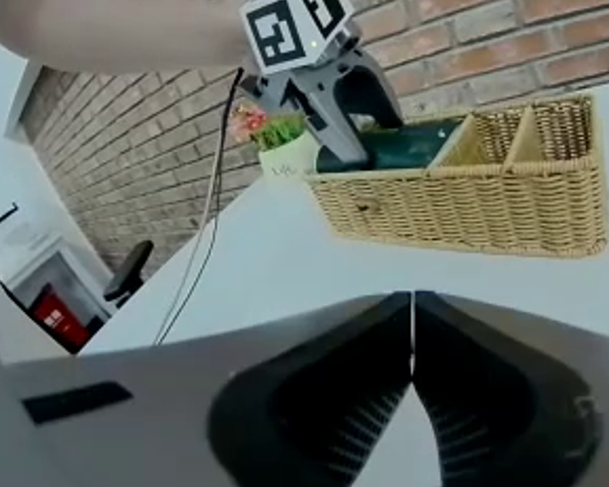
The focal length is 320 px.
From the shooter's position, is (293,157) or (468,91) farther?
(293,157)

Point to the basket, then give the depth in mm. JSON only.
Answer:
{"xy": [477, 195], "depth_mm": 216}

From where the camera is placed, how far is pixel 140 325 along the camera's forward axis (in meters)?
0.488

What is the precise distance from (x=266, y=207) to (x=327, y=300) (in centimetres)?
31.1

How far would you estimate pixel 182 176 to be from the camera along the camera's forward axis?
43.06 inches

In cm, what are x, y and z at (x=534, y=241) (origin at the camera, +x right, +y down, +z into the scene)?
(17.4, 0.8, 20.8)

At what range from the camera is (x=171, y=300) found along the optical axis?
49.9 cm

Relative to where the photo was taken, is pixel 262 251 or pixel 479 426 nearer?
pixel 479 426

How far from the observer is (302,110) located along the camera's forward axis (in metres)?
0.320

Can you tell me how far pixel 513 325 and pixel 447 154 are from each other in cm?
20.9

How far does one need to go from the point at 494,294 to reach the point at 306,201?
1.188ft

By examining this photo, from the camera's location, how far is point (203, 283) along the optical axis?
489 millimetres

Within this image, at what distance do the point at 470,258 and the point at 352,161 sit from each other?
0.490 ft

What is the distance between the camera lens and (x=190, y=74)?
2.598 feet

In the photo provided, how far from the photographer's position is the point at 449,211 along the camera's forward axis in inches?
9.77

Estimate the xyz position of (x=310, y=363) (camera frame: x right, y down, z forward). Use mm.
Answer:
(1, 28, 78)

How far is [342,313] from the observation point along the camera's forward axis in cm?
10.4

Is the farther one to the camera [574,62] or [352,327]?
[574,62]
